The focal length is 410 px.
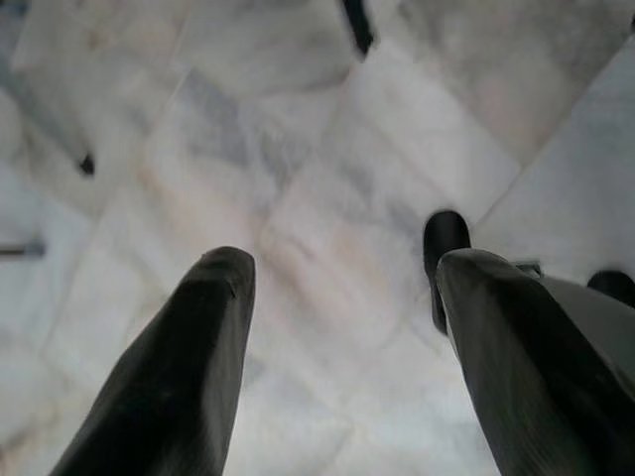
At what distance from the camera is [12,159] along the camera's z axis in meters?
0.80

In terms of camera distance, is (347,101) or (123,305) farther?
(123,305)

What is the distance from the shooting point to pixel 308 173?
66.6 centimetres

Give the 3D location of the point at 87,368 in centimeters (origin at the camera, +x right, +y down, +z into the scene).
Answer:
(-44.8, 25.1, 76.9)

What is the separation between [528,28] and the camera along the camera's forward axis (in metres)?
0.60

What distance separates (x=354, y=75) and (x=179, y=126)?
31.3cm

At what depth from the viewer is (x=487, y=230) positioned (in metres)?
0.62

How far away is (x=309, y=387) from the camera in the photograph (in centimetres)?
67.8

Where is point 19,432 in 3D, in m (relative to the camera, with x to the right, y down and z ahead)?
(-0.613, 0.396, 0.818)

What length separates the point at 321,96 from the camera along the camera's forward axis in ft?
2.16

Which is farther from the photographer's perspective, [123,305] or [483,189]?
[123,305]

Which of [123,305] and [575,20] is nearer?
[575,20]

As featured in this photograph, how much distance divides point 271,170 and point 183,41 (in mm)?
280

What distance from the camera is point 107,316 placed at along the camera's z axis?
0.75m

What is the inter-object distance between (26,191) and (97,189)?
0.17 m

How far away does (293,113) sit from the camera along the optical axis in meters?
0.67

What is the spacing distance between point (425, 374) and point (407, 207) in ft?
0.87

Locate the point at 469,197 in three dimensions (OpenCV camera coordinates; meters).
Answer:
(0.227, -0.061, 0.625)

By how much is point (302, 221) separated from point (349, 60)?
0.883 ft

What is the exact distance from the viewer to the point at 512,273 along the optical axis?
0.259ft

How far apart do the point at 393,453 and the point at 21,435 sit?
0.74 m
